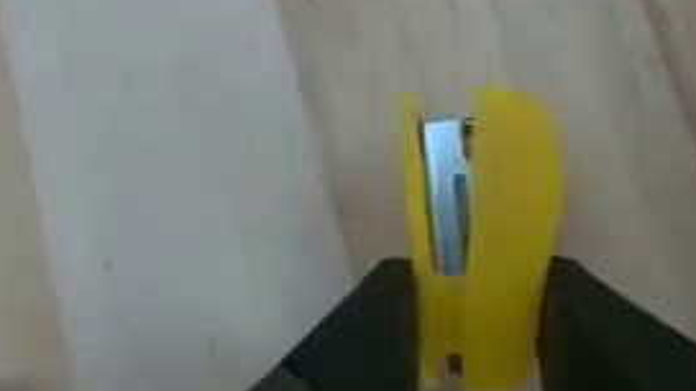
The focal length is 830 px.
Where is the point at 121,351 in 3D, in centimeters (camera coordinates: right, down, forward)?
(-3.3, 2.3, 12.5)

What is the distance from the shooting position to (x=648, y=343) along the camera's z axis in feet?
0.256

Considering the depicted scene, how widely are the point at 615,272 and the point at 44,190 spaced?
86 mm

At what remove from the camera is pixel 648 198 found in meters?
0.118

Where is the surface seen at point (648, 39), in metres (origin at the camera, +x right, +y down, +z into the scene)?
(0.045, -0.024, 0.121)

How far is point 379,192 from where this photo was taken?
12.3cm

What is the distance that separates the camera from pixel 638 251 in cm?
11.7

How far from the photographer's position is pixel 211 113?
128mm

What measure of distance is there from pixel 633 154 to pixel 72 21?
0.293 ft

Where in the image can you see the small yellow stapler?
[479,226]

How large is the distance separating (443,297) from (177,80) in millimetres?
55

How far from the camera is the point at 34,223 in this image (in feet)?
0.425

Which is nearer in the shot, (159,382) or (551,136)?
(551,136)

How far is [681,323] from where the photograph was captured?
0.379 feet

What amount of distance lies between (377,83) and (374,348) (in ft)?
0.186

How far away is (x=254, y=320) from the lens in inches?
4.85

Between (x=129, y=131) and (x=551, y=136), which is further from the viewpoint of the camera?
(x=129, y=131)
